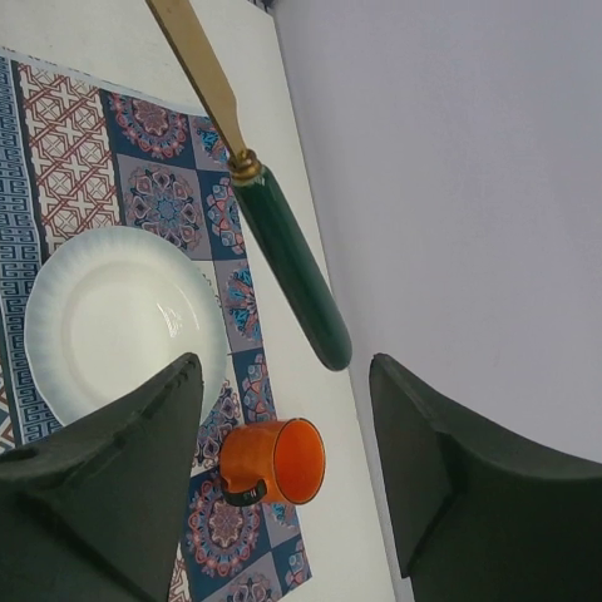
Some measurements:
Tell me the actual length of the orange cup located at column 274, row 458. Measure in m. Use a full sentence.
At its longest, the orange cup located at column 274, row 458 measures roughly 0.115 m.
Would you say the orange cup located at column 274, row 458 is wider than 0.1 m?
No.
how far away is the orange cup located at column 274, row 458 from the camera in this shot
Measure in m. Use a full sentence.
From where the picture was taken, the orange cup located at column 274, row 458 is about 0.483 m away.
